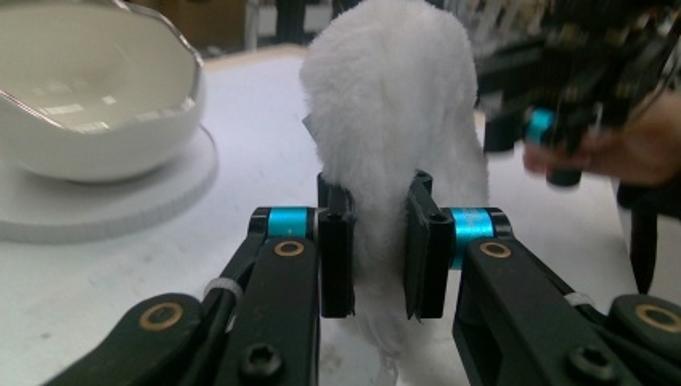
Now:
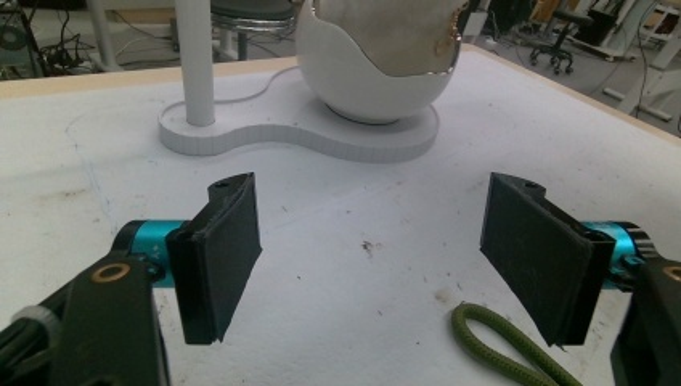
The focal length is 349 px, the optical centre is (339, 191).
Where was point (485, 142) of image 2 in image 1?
[282, 167]
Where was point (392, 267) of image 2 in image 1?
out of view
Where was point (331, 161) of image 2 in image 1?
[43, 252]
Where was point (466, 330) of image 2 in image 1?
out of view
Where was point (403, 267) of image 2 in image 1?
out of view
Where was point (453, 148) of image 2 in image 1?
[239, 185]
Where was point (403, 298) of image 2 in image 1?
out of view
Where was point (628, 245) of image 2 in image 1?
on the gripper
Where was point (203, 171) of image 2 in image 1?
out of view
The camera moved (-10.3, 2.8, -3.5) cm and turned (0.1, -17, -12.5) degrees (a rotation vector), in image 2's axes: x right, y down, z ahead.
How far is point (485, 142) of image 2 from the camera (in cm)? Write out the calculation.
Same point in image 1: (282, 167)
Lens distortion: small
Corrected for the turn = (282, 167) rotated by (-0.1, 17, 12.5) degrees = (392, 167)
Disparity in x = 392 - 485 = -93 px
Pixels from centre = 392 - 339 = 53 px
Depth = (focal length × move right - pixels from centre × move ahead) / disparity = (349 × (-10.3) - 53 × (-3.5)) / (-93) = (-3594.7 - (-185.5)) / (-93) = -3409.2 / (-93) = 36.7 cm
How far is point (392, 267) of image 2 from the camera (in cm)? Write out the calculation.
Same point in image 1: out of view, so can't triangulate
Depth ≈ 20.3 cm
